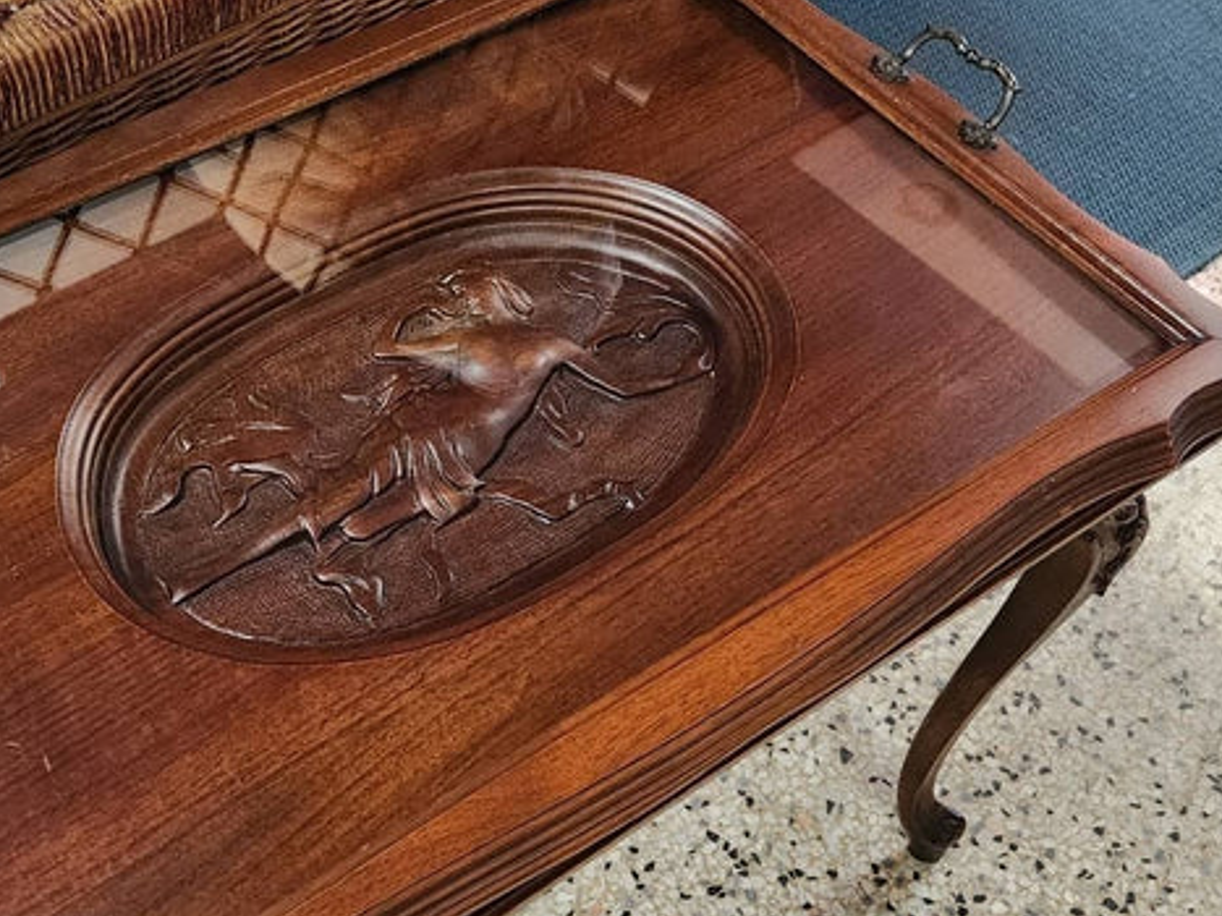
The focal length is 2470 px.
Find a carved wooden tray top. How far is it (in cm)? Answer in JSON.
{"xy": [351, 519], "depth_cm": 92.5}
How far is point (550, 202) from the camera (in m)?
1.020
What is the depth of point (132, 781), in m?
0.847
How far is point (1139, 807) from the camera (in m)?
1.301
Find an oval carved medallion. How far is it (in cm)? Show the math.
Location: (425, 417)
Edge pixels: (79, 553), (775, 281)
Apparent size = √((775 - 79)² + (553 - 281)²) = 747 px
Real size ≈ 28.9 cm
Distance = focal length · real size / apparent size = 2470 · 28.9 / 747 = 95.6 cm
